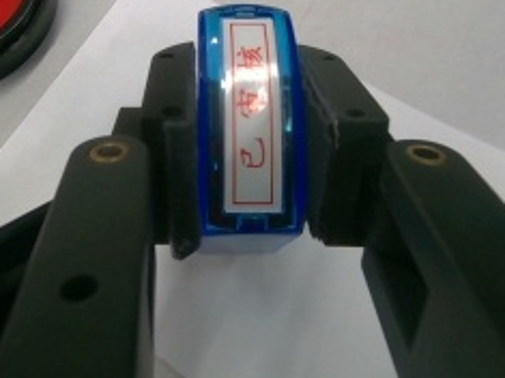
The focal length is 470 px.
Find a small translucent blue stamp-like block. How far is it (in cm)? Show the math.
Position in the image: (250, 78)
Edges: (251, 5), (251, 233)
Size in pixels = 233 - 5 = 228 px
Real size ≈ 4.9 cm
Distance from the camera = focal length * real size / size in pixels = 470 * 4.9 / 228 = 10.1 cm
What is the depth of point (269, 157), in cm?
9.4
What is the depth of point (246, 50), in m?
0.098
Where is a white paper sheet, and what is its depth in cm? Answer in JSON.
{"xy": [269, 321], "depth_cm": 12.8}
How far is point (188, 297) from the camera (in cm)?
12.8
